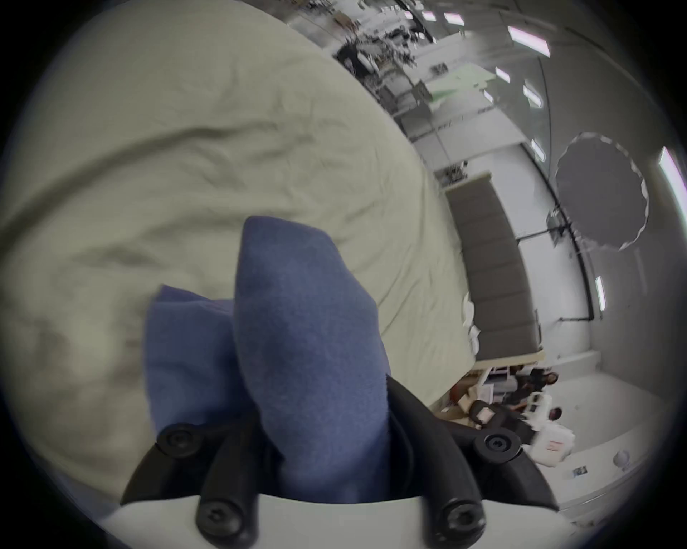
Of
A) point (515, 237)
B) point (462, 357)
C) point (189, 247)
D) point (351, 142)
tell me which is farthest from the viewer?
point (515, 237)

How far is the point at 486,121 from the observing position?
1.957 meters

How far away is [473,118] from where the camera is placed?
211.8cm

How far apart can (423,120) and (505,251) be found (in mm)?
3394

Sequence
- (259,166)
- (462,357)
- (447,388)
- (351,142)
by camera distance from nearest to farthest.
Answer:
(259,166) < (351,142) < (447,388) < (462,357)

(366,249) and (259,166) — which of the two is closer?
(259,166)

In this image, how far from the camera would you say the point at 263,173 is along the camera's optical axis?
0.176m

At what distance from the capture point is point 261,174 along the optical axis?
173 mm

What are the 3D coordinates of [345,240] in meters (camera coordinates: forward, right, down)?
(0.249, 0.002, -0.044)

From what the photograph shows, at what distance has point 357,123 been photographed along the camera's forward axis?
40.7 cm

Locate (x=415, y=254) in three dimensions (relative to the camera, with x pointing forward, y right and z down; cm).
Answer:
(43.7, 16.2, -4.7)

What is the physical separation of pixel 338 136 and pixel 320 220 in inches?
8.22

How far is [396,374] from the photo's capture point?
0.268 m

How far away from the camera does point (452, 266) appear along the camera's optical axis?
30.25 inches

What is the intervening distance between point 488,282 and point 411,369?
903mm

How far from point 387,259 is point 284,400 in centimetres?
29.2

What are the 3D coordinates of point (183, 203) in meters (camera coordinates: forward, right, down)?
(0.113, -0.118, -0.053)

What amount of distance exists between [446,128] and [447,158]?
29.20 inches

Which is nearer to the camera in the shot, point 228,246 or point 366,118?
point 228,246

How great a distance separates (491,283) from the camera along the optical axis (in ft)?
2.937

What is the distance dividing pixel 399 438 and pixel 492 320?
1098mm

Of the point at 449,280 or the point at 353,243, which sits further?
the point at 449,280

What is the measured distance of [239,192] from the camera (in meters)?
0.152
